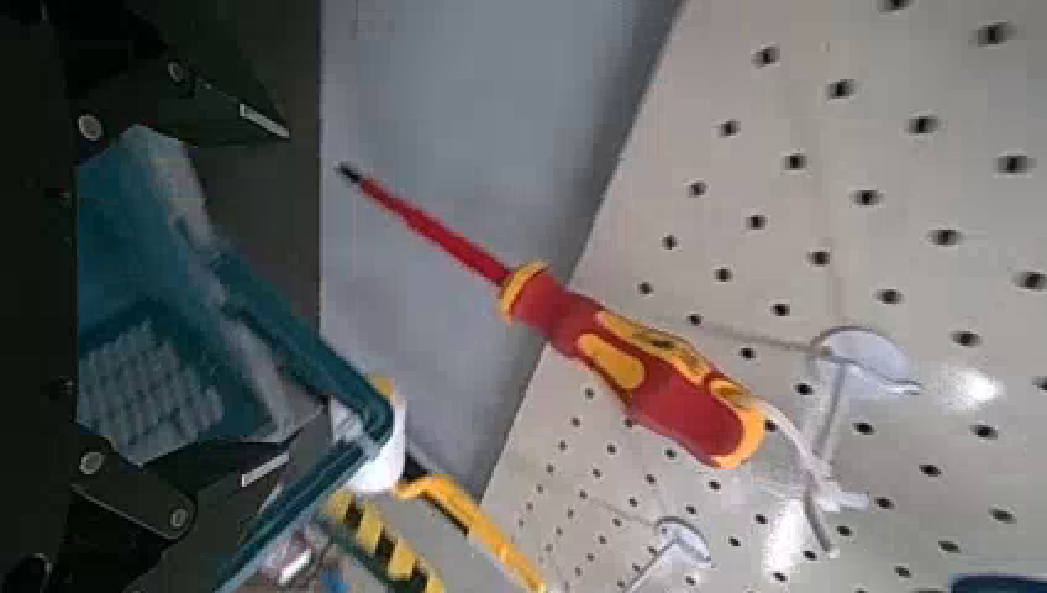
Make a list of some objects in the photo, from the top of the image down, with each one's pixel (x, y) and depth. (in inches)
1. white pegboard: [791, 171]; 8.3 in
2. white pegboard hook: [863, 361]; 8.7 in
3. red and yellow screwdriver: [665, 384]; 6.7 in
4. white pegboard hook: [682, 544]; 13.2 in

